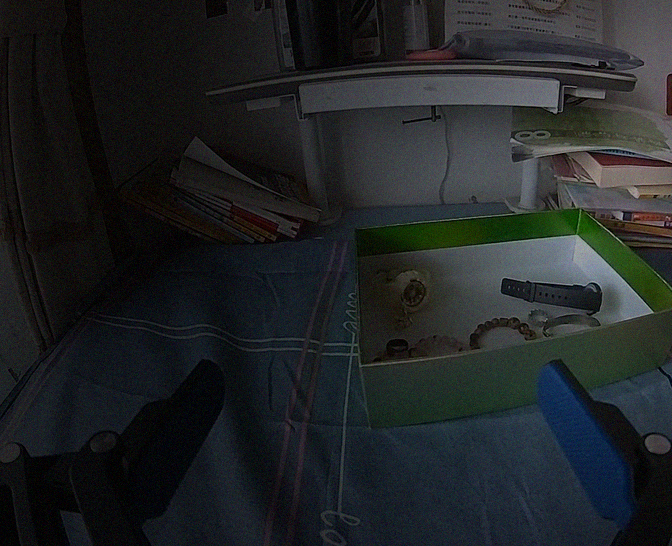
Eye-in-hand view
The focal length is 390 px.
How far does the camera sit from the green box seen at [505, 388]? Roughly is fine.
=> ~25 centimetres
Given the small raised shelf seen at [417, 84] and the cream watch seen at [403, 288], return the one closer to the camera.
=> the small raised shelf
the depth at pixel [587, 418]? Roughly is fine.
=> ~7 centimetres
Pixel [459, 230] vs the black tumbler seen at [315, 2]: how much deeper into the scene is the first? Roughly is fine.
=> ~8 centimetres
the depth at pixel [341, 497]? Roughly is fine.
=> ~23 centimetres
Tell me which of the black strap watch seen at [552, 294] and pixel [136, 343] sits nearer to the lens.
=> the black strap watch seen at [552, 294]
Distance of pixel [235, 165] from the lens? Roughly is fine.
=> ~60 centimetres
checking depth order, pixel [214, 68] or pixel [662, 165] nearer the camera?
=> pixel [662, 165]
